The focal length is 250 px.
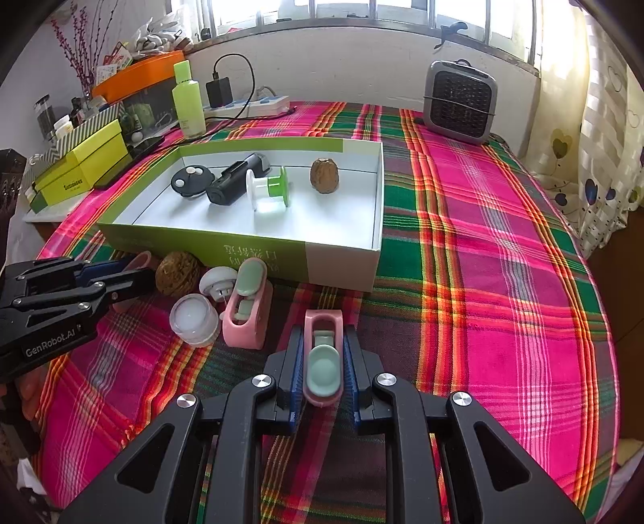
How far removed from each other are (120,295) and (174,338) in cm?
4.6

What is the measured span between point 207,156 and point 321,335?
0.25 meters

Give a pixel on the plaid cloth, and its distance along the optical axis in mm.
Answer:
(503, 282), 143 mm

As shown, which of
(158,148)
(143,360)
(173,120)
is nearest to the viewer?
(143,360)

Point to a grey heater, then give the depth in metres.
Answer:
(461, 101), 0.265 metres

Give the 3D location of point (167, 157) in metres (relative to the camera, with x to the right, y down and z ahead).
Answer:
(-0.178, -0.132, 0.227)

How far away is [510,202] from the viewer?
8.19 inches

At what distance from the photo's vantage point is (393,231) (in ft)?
0.58

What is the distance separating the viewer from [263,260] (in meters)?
0.14

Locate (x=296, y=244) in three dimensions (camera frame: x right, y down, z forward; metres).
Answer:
(-0.012, -0.013, 0.124)

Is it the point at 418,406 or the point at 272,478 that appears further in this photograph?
the point at 272,478

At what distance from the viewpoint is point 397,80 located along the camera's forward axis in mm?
432

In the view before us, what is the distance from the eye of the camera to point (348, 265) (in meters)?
0.13

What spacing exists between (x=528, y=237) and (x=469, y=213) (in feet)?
0.22

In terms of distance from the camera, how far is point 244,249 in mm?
135

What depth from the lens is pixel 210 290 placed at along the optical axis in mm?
130

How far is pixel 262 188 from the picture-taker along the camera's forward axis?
18.2cm

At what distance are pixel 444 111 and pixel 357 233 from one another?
29.8 centimetres

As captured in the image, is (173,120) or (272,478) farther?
(173,120)
